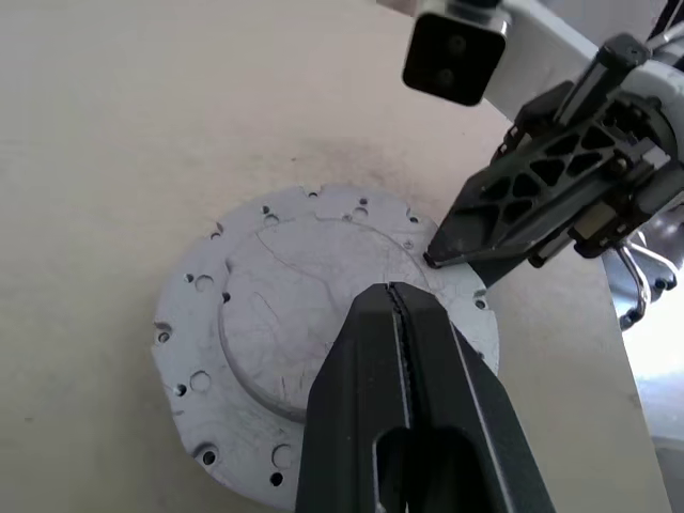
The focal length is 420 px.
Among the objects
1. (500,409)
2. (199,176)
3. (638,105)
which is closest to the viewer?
(500,409)

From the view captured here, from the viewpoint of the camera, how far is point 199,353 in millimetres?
104

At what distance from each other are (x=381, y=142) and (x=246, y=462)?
0.216m

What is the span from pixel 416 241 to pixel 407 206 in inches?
0.51

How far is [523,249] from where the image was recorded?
0.411 feet

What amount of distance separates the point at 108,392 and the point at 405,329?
103 millimetres

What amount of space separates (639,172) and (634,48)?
0.039 meters

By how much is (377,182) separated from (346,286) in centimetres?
13.6

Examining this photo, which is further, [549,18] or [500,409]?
[549,18]

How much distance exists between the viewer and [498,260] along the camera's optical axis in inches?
5.43

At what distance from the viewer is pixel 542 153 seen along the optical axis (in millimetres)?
126

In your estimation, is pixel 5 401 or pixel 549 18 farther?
pixel 549 18

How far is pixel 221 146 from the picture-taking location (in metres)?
0.221

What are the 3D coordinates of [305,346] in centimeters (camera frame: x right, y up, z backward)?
(-0.9, -2.2, -10.4)

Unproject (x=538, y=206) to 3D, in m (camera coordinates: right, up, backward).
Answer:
(0.055, 0.015, -0.118)

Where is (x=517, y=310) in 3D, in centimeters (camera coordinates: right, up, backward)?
(8.4, -2.5, -20.0)

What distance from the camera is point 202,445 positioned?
93mm

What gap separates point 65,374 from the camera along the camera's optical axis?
127 mm

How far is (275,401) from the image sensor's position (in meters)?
0.097

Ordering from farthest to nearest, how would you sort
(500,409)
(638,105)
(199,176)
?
(199,176) > (638,105) > (500,409)

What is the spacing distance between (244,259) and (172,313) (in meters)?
0.023

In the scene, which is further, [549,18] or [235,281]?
[549,18]

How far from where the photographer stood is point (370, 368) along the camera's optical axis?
62 mm
